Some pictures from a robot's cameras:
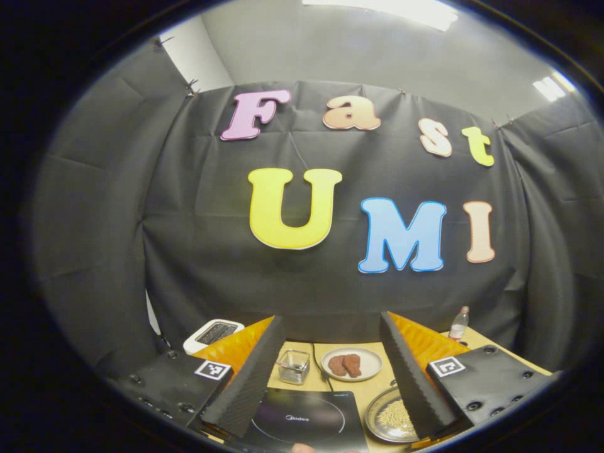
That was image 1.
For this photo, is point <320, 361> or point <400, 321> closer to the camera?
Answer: point <400, 321>
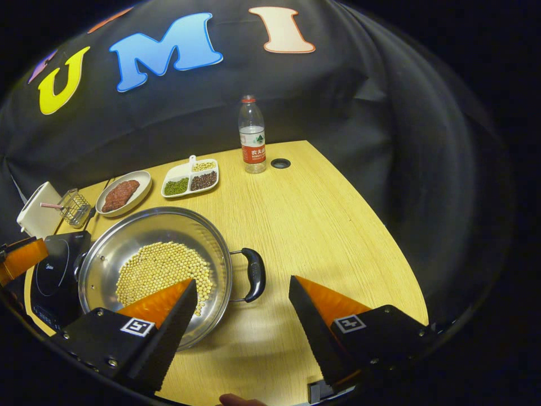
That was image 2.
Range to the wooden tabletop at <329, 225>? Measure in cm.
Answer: 32.3
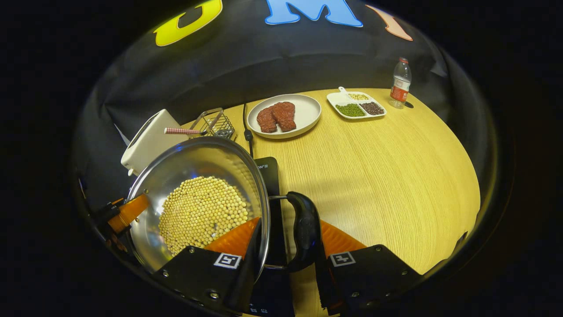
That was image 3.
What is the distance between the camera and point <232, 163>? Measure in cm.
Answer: 17.9
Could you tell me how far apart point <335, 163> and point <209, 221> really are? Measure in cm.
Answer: 25.0
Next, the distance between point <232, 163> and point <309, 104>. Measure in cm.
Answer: 32.0
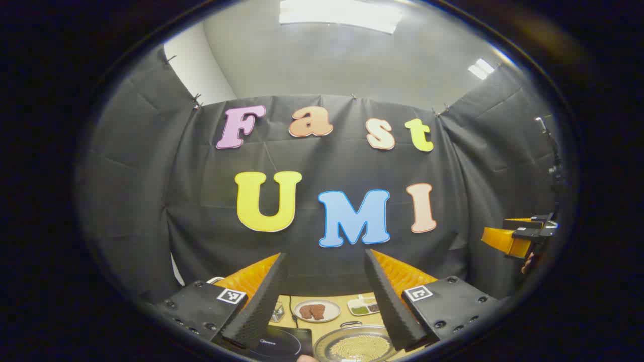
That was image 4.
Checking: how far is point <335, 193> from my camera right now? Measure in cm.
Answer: 78.6
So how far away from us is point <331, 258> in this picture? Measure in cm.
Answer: 72.3
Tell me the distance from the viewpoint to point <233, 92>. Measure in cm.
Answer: 217.8
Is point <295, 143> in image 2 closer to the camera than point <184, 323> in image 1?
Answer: yes
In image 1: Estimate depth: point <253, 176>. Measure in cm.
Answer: 75.1
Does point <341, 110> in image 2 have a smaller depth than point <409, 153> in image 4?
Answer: yes
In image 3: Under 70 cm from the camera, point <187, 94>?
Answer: yes
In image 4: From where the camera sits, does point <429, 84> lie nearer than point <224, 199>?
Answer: no
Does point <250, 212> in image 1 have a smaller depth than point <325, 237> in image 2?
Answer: no
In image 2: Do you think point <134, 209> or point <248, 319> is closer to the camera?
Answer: point <248, 319>
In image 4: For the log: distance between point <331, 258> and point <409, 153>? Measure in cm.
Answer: 81.2
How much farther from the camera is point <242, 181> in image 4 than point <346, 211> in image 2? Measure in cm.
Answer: 41.9
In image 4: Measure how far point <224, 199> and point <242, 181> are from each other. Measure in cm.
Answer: 15.1
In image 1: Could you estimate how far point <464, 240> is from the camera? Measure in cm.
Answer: 66.5
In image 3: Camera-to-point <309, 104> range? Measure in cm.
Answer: 38.2
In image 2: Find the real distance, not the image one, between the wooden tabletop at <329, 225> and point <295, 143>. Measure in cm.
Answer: 40.2
